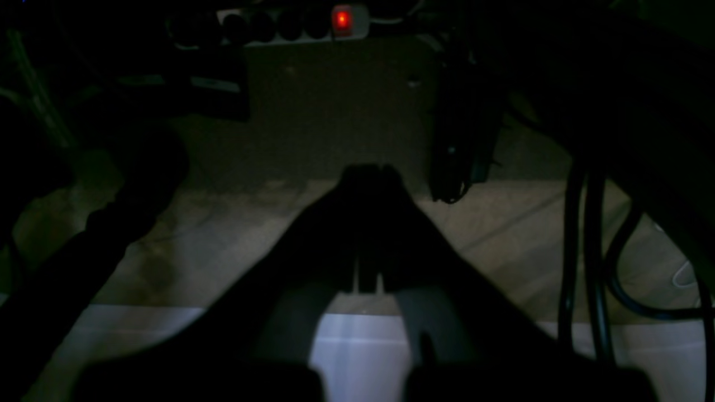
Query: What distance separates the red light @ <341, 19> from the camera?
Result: Close to 443 millimeters.
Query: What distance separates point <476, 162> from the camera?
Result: Close to 650 millimeters.
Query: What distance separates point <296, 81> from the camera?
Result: Close to 616 millimeters.
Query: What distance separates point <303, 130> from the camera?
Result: Close to 682 millimeters.
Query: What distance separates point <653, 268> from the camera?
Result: Close to 912 millimeters.
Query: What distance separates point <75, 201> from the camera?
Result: Close to 859 millimeters.
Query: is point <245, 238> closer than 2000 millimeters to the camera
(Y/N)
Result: Y.
